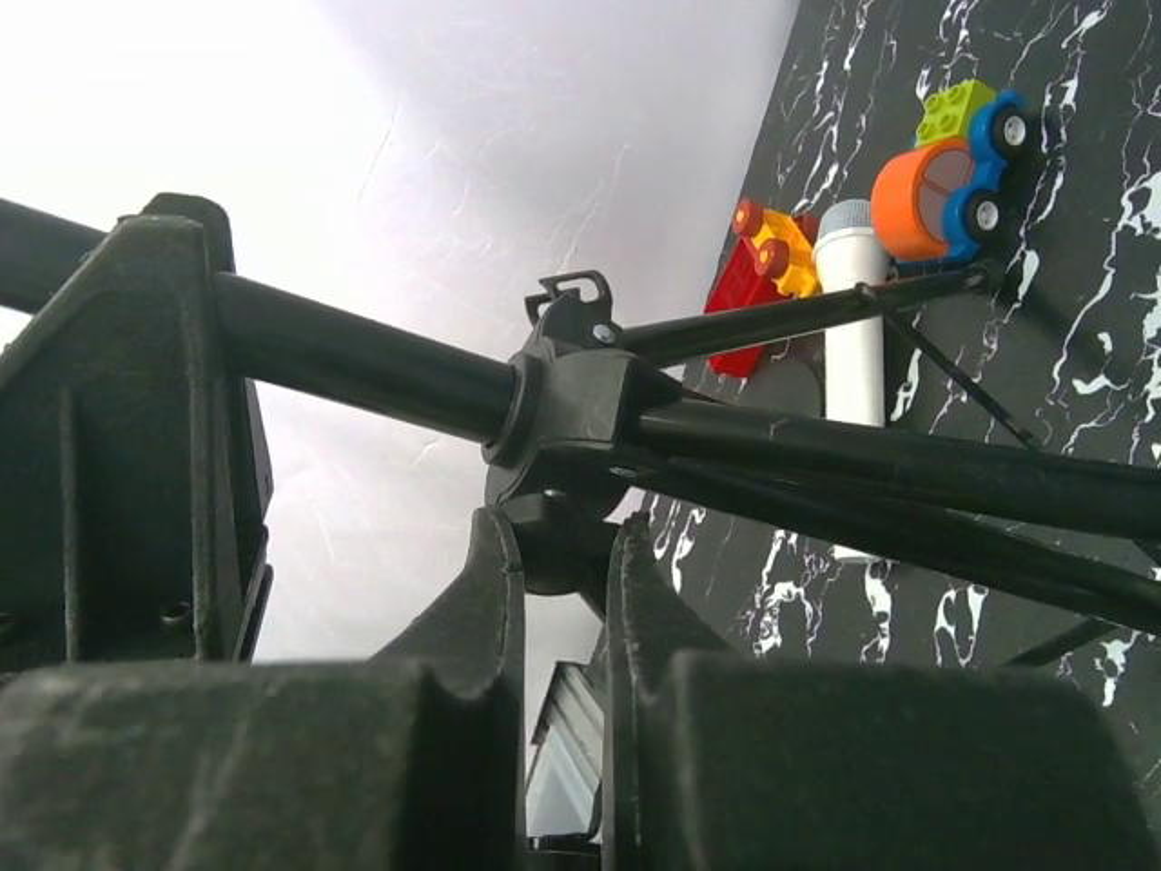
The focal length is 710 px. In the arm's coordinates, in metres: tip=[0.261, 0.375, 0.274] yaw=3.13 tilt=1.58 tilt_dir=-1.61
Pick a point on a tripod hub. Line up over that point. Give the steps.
Tripod hub: at (581, 407)
Spot straight below the gripper: (574, 537)
Offset right in the image ≈ 0.019 m
Offset up in the image ≈ 0.018 m
Image right, in the arm's axes = (cos(yaw), sin(yaw)) = (cos(3.13), sin(3.13)) = (-1.000, 0.012)
Image up, in the arm's axes = (-sin(yaw), cos(yaw)) = (-0.012, -1.000)
Move = offset right × image right + offset up × image up = 0.019 × (-1.000, 0.012) + 0.018 × (-0.012, -1.000) = (-0.019, -0.018) m
Target = tip + move = (0.261, 0.375) + (-0.019, -0.018) = (0.242, 0.357) m
Length of the move = √((-0.019)² + (-0.018)²) = 0.026 m
Lined up to begin with (within 0.02 m)? 0.026 ≥ 0.02, so no
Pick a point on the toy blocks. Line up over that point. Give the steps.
Toy blocks: at (953, 173)
Spot straight below the gripper: (574, 537)
Offset right in the image ≈ 0.032 m
Offset up in the image ≈ 0.285 m
Image right, in the arm's axes = (cos(yaw), sin(yaw)) = (cos(3.13), sin(3.13)) = (-1.000, 0.012)
Image up, in the arm's axes = (-sin(yaw), cos(yaw)) = (-0.012, -1.000)
Move = offset right × image right + offset up × image up = 0.032 × (-1.000, 0.012) + 0.285 × (-0.012, -1.000) = (-0.035, -0.285) m
Target = tip + move = (0.261, 0.375) + (-0.035, -0.285) = (0.226, 0.090) m
Length of the move = √((-0.035)² + (-0.285)²) = 0.287 m
Lined up to begin with (within 0.02 m)? 0.287 ≥ 0.02, so no
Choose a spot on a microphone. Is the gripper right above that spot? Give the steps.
Microphone: at (855, 376)
Spot straight below the gripper: (574, 537)
Offset right in the image ≈ -0.079 m, after correcting for the viewing angle (in raw pixels, the point is right of the landing spot)
Offset up in the image ≈ 0.233 m
Image right, in the arm's axes = (cos(yaw), sin(yaw)) = (cos(3.13), sin(3.13)) = (-1.000, 0.012)
Image up, in the arm's axes = (-sin(yaw), cos(yaw)) = (-0.012, -1.000)
Move = offset right × image right + offset up × image up = -0.079 × (-1.000, 0.012) + 0.233 × (-0.012, -1.000) = (0.076, -0.234) m
Target = tip + move = (0.261, 0.375) + (0.076, -0.234) = (0.337, 0.141) m
Length of the move = √(0.076² + (-0.234)²) = 0.246 m
Lined up (within 0.02 m)? 0.246 ≥ 0.02, so no
